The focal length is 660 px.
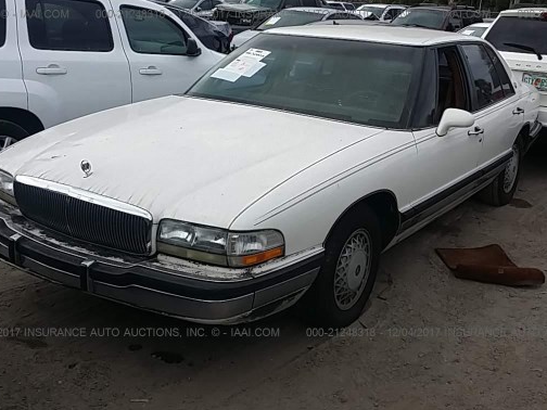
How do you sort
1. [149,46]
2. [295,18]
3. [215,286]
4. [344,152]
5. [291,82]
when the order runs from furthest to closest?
1. [295,18]
2. [149,46]
3. [291,82]
4. [344,152]
5. [215,286]

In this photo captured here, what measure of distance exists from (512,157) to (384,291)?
238 centimetres

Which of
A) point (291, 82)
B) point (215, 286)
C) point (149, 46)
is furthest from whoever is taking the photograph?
point (149, 46)

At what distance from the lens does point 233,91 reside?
178 inches

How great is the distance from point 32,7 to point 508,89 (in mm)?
4103

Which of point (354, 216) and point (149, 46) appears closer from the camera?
point (354, 216)

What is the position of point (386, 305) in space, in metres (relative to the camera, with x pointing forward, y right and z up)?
(4.11, 0.71, -0.63)

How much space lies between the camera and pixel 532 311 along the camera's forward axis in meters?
4.11

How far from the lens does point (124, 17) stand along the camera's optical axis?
20.8 ft

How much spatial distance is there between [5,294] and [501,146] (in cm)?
386

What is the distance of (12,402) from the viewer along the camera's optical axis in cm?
307

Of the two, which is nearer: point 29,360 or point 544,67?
point 29,360

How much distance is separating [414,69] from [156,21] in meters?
3.31

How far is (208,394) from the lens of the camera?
3.18 metres

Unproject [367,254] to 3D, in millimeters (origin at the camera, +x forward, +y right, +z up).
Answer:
(3764, 537, -282)

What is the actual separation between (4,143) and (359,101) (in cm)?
305

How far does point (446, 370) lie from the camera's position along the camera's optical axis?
3.45 m

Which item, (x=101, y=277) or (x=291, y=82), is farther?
(x=291, y=82)

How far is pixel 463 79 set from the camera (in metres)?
4.76

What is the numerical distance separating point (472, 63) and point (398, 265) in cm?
166

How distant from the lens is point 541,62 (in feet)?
22.3

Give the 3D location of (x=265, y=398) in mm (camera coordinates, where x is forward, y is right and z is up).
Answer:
(3163, -38, -925)

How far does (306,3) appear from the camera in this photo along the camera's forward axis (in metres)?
20.7
